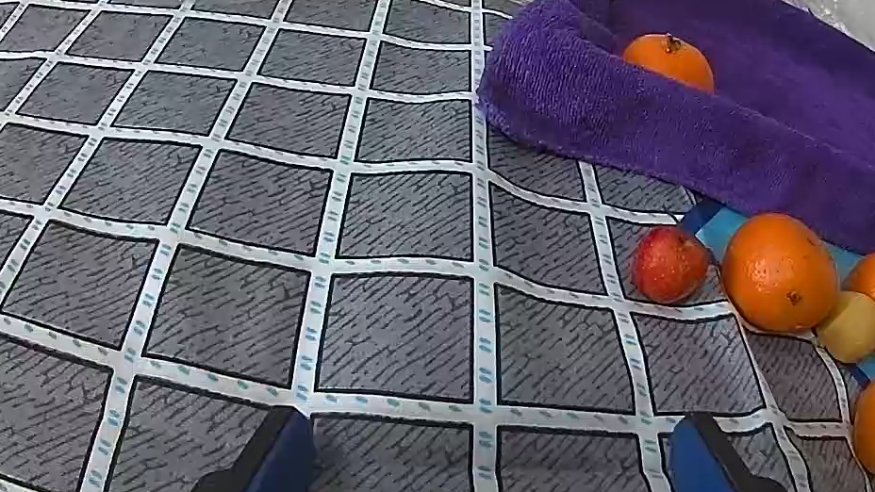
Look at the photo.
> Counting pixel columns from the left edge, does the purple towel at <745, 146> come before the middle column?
no
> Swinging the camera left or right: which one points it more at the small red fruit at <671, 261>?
right
